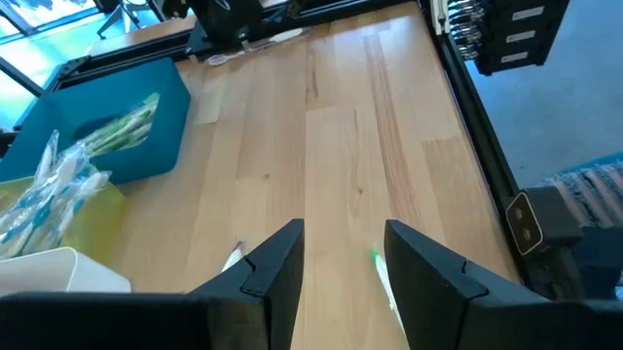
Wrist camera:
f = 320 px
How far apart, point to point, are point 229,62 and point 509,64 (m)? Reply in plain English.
The distance is about 0.535 meters.
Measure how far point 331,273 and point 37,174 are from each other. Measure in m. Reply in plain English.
Somewhere around 0.395 meters.
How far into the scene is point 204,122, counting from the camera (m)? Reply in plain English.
Close to 0.491 meters.
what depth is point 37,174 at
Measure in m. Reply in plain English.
That's 0.399 meters.
